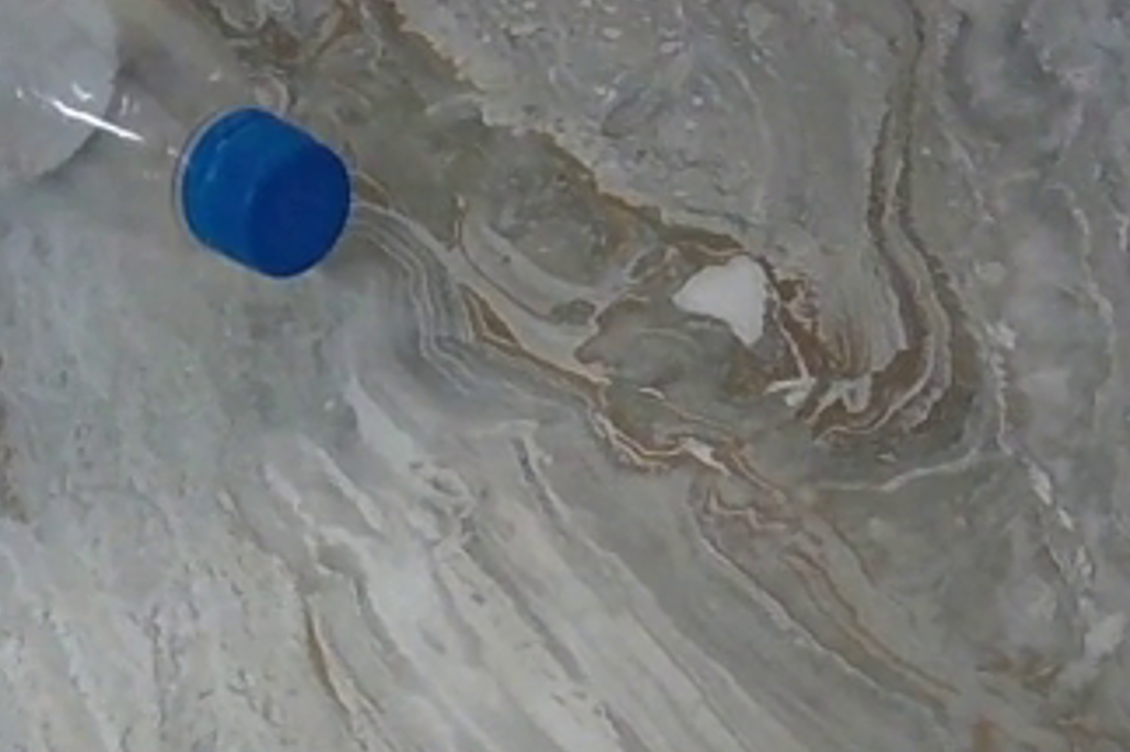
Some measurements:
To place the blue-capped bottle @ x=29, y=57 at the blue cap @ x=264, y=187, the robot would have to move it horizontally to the right in the image.
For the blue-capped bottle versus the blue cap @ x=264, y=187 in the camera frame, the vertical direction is up.
